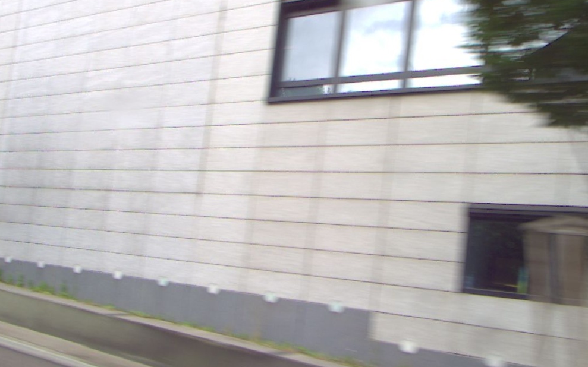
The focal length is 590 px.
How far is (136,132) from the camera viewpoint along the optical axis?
1472cm

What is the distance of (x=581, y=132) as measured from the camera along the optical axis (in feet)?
18.5

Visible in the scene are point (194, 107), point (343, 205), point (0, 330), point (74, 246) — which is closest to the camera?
point (0, 330)

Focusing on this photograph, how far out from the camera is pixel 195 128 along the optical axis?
1365 centimetres

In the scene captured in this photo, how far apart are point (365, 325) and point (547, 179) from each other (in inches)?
154

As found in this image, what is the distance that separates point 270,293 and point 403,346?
3005mm

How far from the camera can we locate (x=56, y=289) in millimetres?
15213

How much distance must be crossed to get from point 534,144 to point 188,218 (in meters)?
7.41

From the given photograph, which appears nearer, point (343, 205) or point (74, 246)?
point (343, 205)

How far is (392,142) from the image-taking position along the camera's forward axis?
11010 millimetres

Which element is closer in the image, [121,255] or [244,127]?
[244,127]

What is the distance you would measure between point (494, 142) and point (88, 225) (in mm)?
10121

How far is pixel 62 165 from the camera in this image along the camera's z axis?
52.6ft

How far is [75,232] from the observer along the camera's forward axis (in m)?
15.2

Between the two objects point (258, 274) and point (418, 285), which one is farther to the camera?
point (258, 274)

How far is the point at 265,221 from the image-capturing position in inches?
479

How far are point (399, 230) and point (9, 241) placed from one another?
11753 millimetres

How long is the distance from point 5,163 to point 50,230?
2.99 m

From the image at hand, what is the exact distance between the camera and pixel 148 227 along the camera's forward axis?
13916 millimetres

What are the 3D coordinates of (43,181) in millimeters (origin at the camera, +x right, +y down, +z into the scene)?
(-6888, -31, 16327)

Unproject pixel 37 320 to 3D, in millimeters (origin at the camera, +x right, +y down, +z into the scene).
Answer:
(-3447, 1771, 7765)

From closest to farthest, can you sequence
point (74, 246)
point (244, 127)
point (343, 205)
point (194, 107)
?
point (343, 205) → point (244, 127) → point (194, 107) → point (74, 246)

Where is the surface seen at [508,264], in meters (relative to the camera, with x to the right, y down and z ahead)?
(5.36, 1.95, 14.49)
